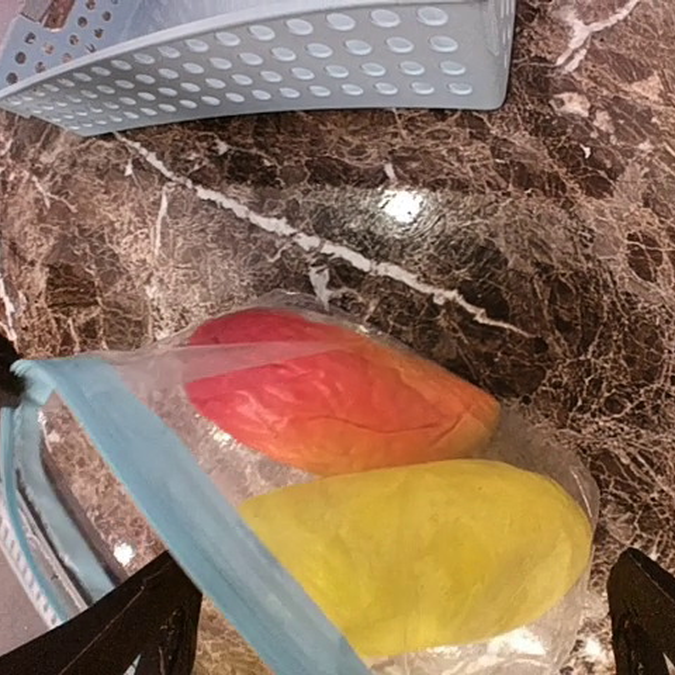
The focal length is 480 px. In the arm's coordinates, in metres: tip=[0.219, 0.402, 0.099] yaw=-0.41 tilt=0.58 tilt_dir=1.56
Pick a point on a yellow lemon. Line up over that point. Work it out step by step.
Yellow lemon: pixel (454, 544)
Spot straight below the gripper: (430, 543)
Gap right in the picture ≈ 0.006 m
Gap up in the picture ≈ -0.002 m
Picture right, in the arm's axes = (cos(yaw), sin(yaw)) = (cos(-0.41), sin(-0.41)) = (0.917, -0.399)
Picture up, in the arm's axes = (-sin(yaw), cos(yaw)) = (0.399, 0.917)
Move = gap right × picture right + gap up × picture up = 0.006 × (0.917, -0.399) + (-0.002) × (0.399, 0.917) = (0.005, -0.004) m
New position = tip + move = (0.219, 0.402) + (0.005, -0.004) = (0.224, 0.398) m
Distance to move = √(0.005² + (-0.004)²) = 0.006 m
Lined up before moving (within 0.02 m)? 0.006 < 0.02, so yes
